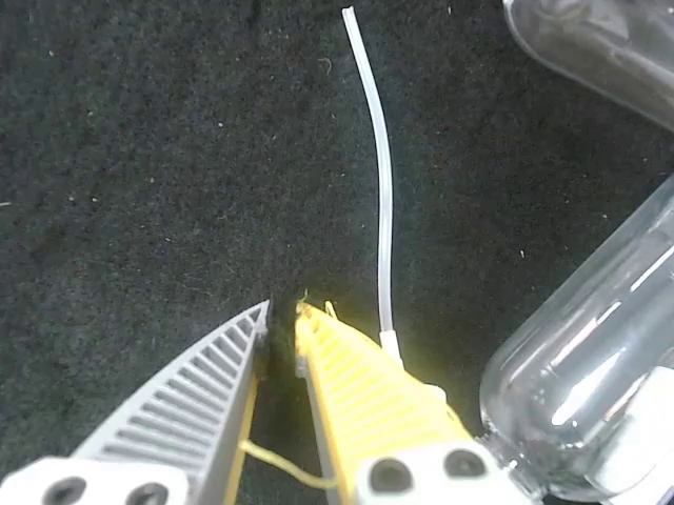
<question>If you measured straight from the spot at pixel column 575, row 43 to the dip tube at column 384, row 179 with a ruler, what would you get?</question>
<answer>3.2 inches</answer>
<question>What is the direct line distance between the spot at pixel column 220, row 44 and the spot at pixel column 212, row 223?</question>
<answer>2.6 inches</answer>
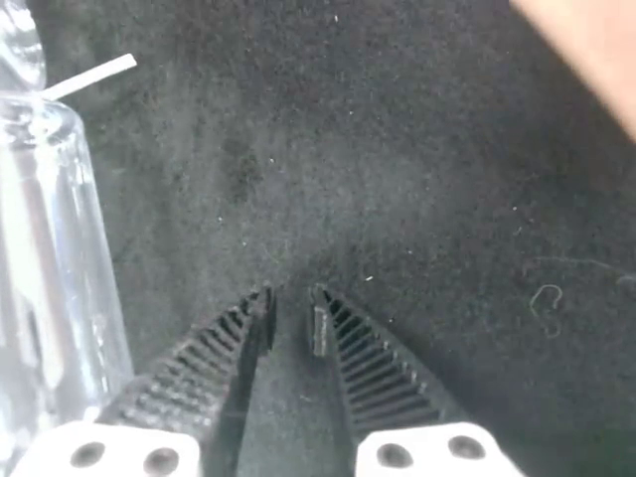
<question>If you measured straight from the spot at pixel column 520, row 117 to the spot at pixel column 305, row 131 with a ruler, what would you get?</question>
<answer>2.7 inches</answer>
<question>What is the direct line distance between the spot at pixel column 151, row 76 and the spot at pixel column 406, row 74?</question>
<answer>3.4 inches</answer>
